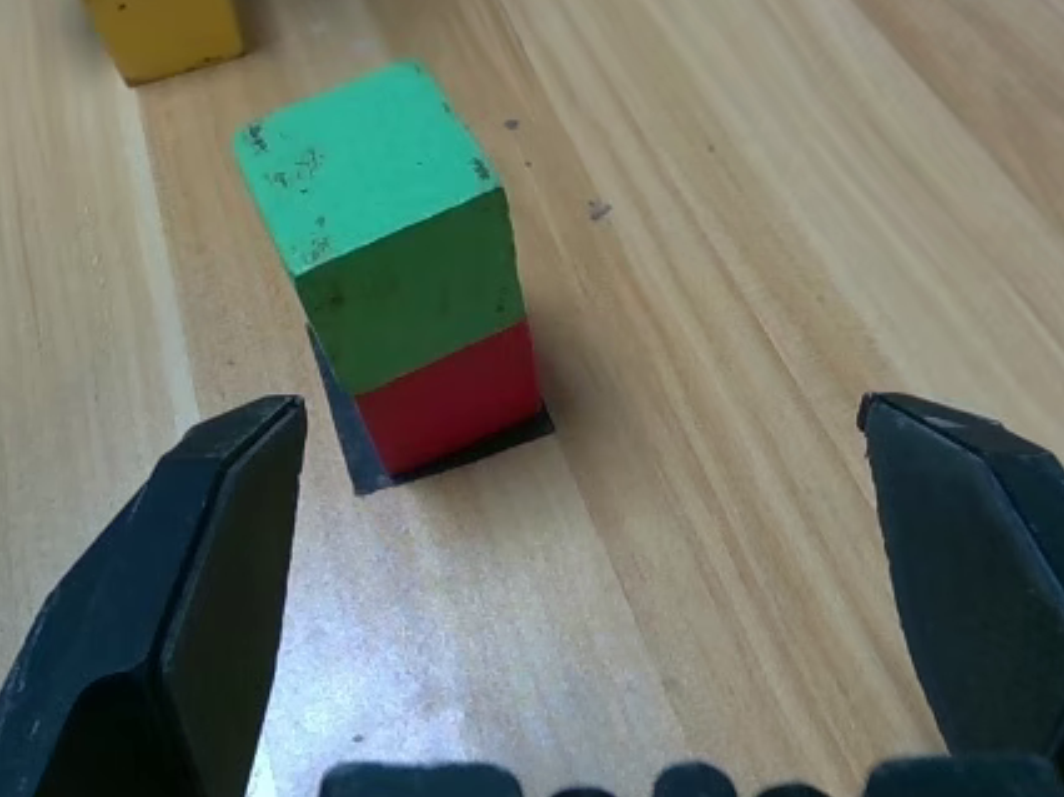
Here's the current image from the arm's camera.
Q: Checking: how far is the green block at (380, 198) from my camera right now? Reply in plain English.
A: Close to 16.8 cm.
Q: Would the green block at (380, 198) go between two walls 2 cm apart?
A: no
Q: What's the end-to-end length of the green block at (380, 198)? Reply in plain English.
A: It measures roughly 5.4 cm.
